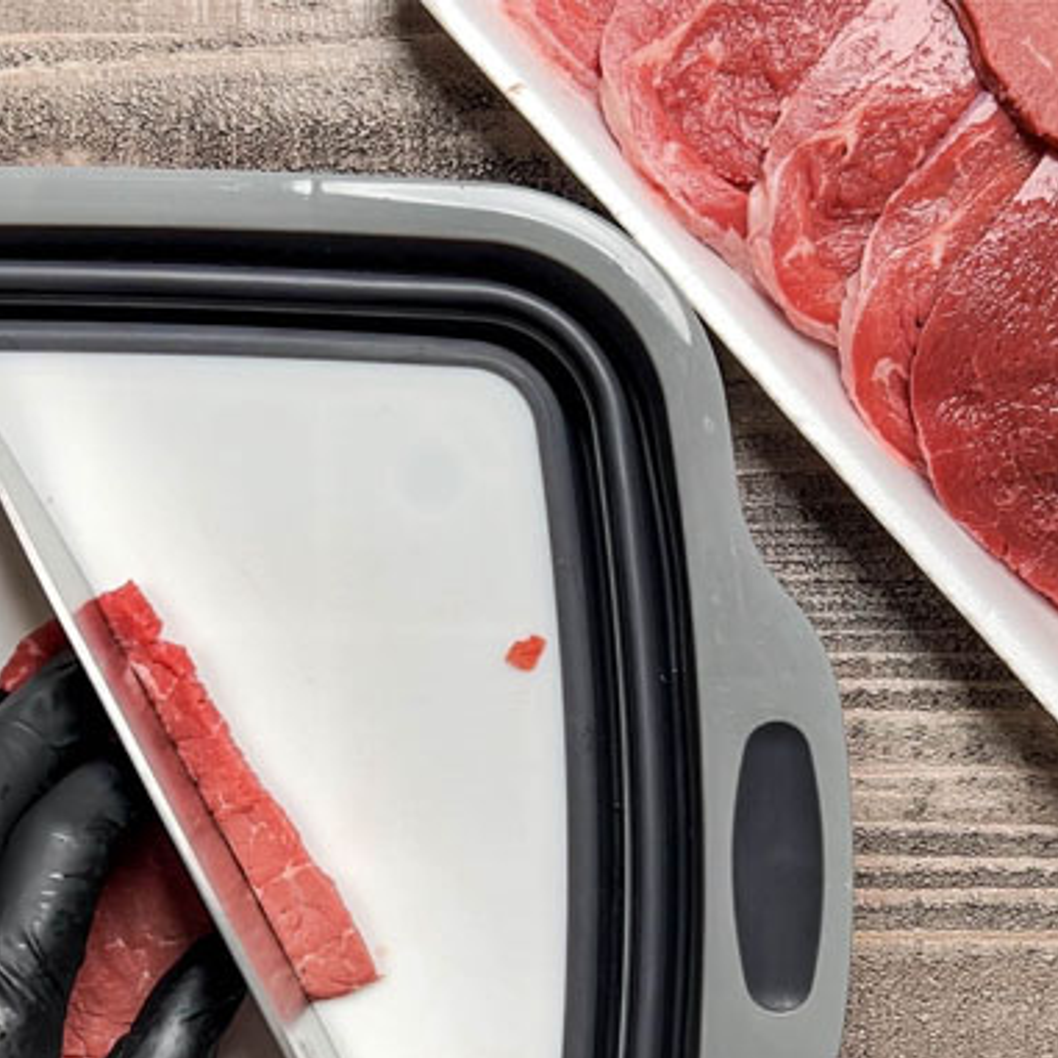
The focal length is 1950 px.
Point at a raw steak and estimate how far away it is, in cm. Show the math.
Position in the image: (120, 917)
Edge pixels: (54, 623), (115, 1045)
Apparent size = √((115 - 54)² + (1045 - 623)²) = 426 px
Actual size ≈ 8.8 cm
Depth = focal length · actual size / apparent size = 1950 · 8.8 / 426 = 40.3 cm
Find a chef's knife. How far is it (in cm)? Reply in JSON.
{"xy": [201, 853], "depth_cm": 38.2}
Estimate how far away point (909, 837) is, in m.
0.422
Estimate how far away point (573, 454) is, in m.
0.414
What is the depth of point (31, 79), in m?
0.421
